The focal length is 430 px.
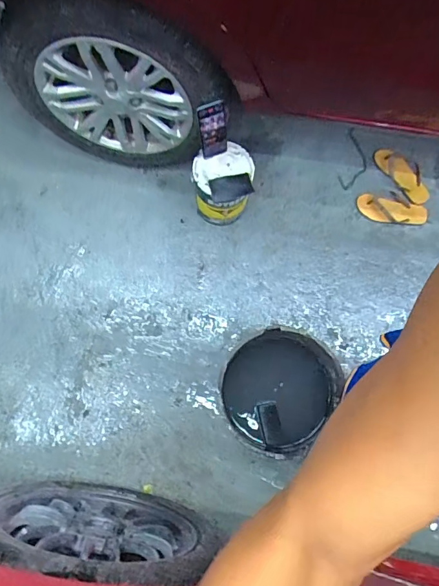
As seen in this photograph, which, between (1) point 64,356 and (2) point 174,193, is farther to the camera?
(2) point 174,193

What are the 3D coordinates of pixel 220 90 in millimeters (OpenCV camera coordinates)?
(2, -526, 1134)

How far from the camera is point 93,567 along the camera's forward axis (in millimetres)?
673

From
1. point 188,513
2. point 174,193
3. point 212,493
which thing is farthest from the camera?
point 174,193

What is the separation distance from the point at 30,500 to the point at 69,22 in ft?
3.604

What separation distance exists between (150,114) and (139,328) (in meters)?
0.621

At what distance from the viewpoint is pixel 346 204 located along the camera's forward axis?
145.7 centimetres

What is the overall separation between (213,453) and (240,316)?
41.8 cm

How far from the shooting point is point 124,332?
1297 mm

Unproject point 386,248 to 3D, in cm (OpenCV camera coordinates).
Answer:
(55.3, -14.6, 141.4)

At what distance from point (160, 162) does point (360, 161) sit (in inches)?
27.52

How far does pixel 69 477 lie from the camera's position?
47.26 inches

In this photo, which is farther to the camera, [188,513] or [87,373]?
[87,373]

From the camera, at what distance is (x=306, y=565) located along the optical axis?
0.844 ft

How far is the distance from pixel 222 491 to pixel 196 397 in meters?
0.276

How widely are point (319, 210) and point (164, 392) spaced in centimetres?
79.4

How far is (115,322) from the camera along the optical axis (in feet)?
4.269

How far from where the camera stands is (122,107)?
122.1 cm

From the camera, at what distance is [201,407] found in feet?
4.107

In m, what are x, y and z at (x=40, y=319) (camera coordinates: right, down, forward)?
(-0.555, 0.083, 1.320)

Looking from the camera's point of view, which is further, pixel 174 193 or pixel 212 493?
pixel 174 193

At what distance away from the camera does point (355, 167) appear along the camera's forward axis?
150.3cm

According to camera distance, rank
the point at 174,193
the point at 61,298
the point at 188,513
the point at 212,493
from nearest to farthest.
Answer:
the point at 188,513 → the point at 212,493 → the point at 61,298 → the point at 174,193
